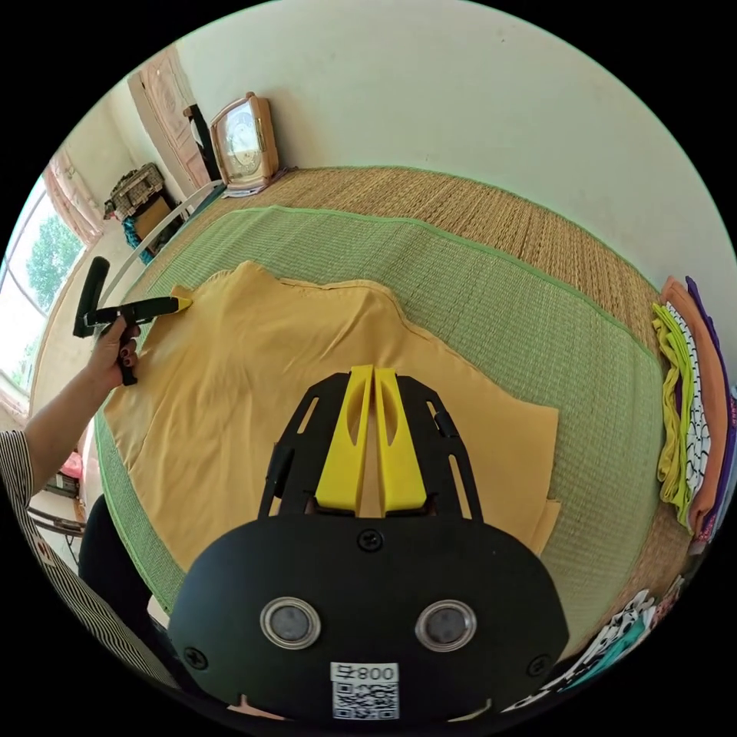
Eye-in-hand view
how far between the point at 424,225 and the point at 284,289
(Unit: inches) I'd say 8.9 inches.
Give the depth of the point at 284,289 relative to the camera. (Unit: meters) Its depth is about 0.253 meters.
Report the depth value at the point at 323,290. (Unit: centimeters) Roughly 24.7 centimeters from the viewpoint.
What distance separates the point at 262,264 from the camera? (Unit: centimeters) It's about 30.2 centimeters away.
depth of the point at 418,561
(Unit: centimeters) It's 3.9 centimeters away.
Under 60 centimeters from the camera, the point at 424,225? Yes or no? yes
